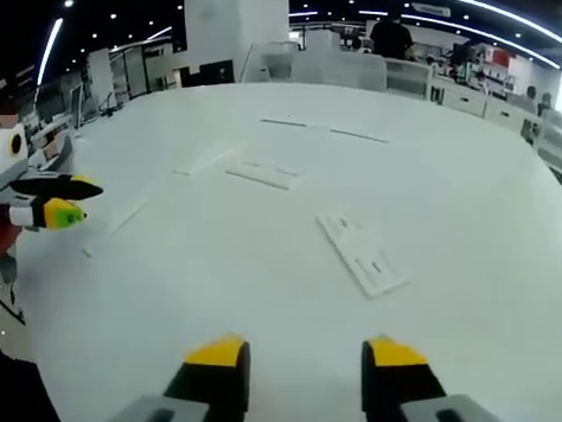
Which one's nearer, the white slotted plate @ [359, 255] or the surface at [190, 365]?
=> the surface at [190, 365]
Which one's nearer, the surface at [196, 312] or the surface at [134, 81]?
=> the surface at [196, 312]
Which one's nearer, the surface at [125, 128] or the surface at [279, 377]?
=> the surface at [279, 377]
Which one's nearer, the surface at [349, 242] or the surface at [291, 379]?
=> the surface at [291, 379]
